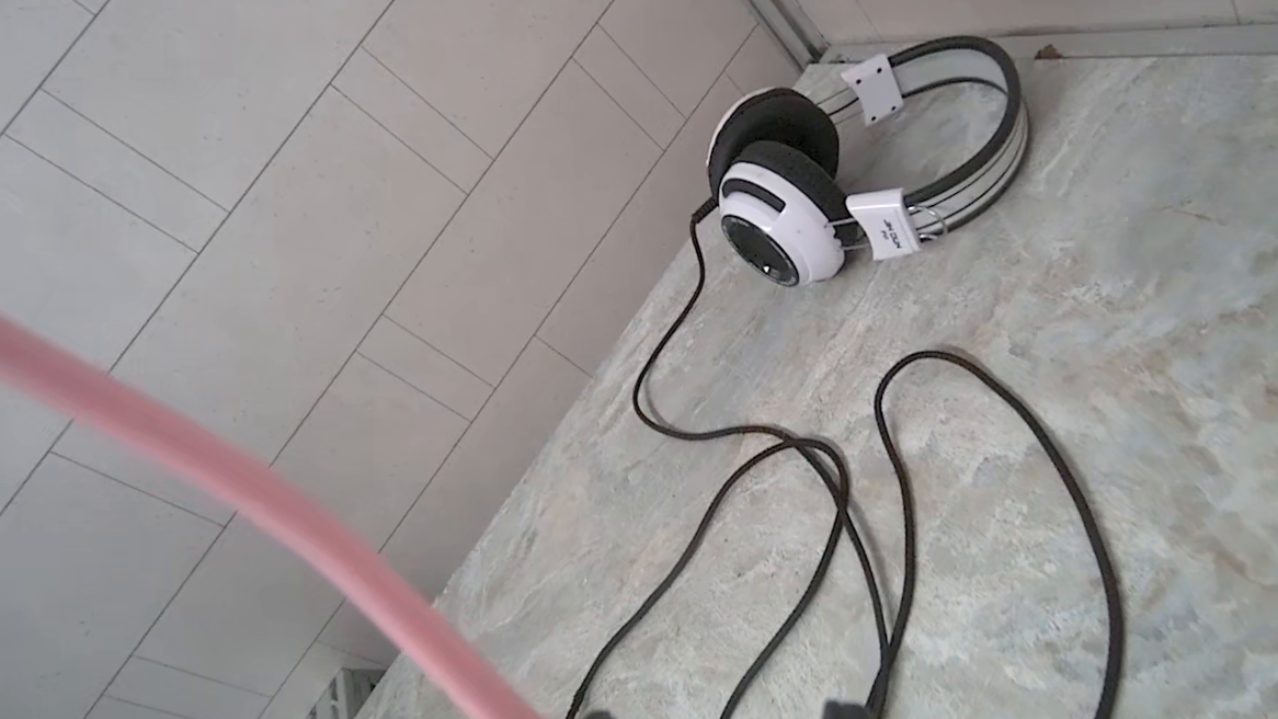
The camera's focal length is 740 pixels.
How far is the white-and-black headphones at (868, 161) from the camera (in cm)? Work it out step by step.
Real span ≈ 19.6 cm
Edges: (719, 206), (1027, 115)
Span in pixels = sqrt((1027 - 719)^2 + (206 - 115)^2) = 321 px
Distance = focal length * real span / span in pixels = 740 * 19.6 / 321 = 45.2 cm
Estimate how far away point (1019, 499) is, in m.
0.348
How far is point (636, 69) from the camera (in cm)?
69.9
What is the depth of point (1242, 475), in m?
0.292
